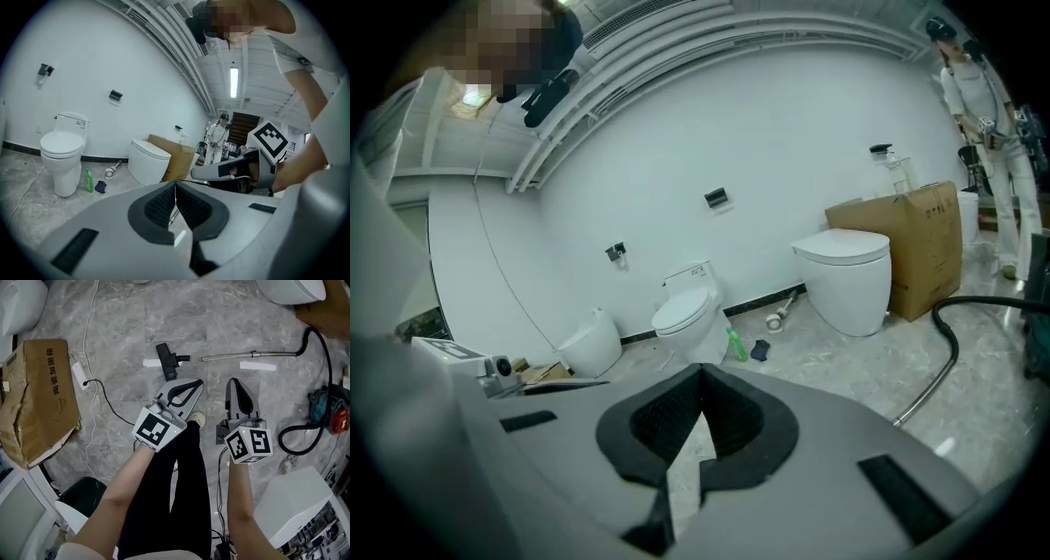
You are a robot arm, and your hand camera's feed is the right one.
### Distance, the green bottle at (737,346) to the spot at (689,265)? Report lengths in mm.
~669 mm.

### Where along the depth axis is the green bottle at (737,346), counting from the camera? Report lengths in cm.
~92.0 cm.

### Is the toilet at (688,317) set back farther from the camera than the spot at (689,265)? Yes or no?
No.

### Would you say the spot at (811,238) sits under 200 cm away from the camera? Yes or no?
Yes.

